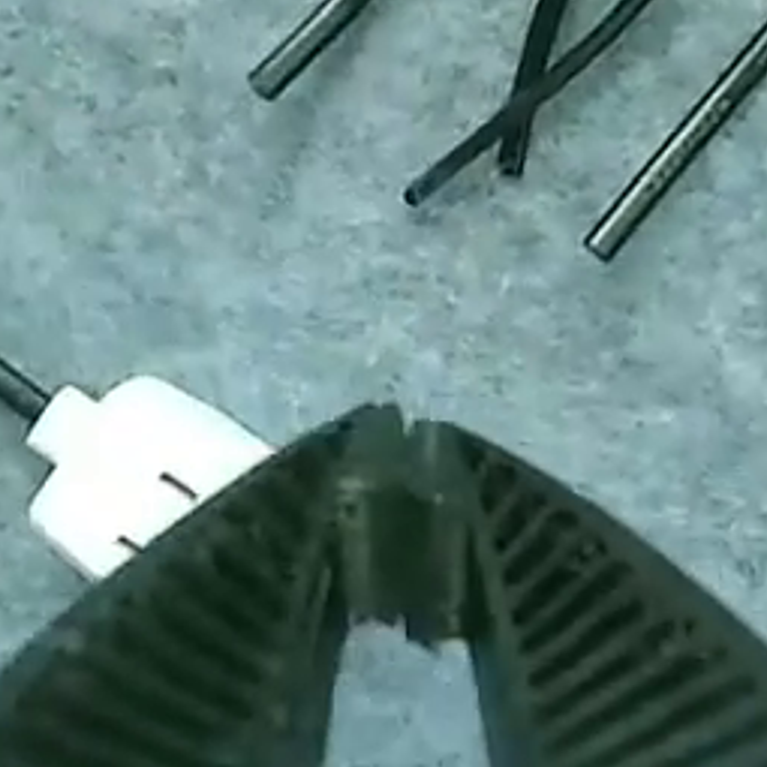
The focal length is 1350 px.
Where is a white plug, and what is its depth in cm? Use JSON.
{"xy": [133, 470], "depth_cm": 21.4}
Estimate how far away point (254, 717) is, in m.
0.090
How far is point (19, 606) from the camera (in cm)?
23.9
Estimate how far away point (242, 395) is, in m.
0.230
